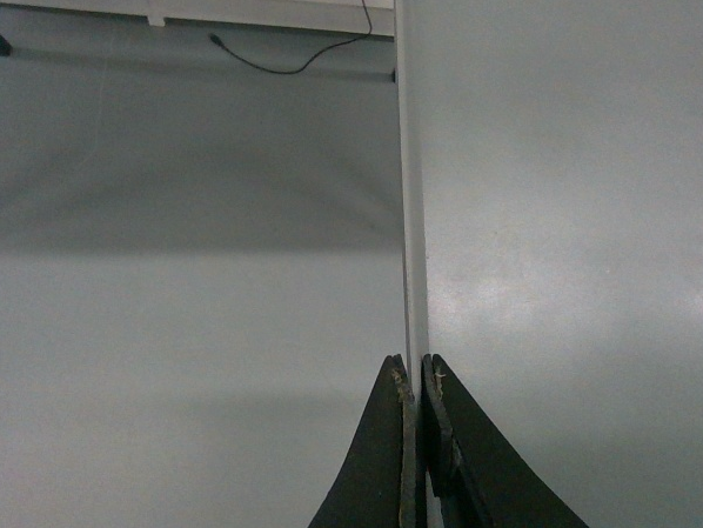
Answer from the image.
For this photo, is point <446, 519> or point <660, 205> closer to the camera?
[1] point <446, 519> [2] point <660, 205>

1

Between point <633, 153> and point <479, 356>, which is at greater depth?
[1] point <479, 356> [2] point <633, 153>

2

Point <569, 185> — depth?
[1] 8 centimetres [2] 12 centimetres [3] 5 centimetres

2

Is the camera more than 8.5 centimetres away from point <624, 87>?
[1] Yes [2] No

1

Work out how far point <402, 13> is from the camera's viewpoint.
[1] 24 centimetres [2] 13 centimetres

2

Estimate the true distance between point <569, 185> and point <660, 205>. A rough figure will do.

3 centimetres

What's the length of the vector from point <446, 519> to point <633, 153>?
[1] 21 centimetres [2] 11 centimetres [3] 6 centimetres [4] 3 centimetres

2

